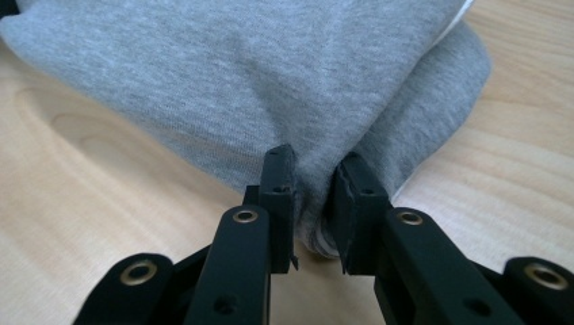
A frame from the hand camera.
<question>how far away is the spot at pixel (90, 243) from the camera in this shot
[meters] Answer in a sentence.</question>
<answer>In camera coordinates, the spot at pixel (90, 243) has a depth of 0.114 meters.</answer>
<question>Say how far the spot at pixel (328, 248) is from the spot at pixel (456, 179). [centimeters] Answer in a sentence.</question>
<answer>Measured point to point, the spot at pixel (328, 248) and the spot at pixel (456, 179) are 6.7 centimeters apart.</answer>
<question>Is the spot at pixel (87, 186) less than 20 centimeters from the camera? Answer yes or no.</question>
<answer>Yes.</answer>
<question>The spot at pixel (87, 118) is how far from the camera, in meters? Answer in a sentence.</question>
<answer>The estimated depth of the spot at pixel (87, 118) from the camera is 0.140 meters.</answer>
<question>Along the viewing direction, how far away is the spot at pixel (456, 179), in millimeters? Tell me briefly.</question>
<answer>The spot at pixel (456, 179) sits 121 millimeters from the camera.</answer>
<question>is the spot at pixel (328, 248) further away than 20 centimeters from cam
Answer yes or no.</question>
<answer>No.</answer>
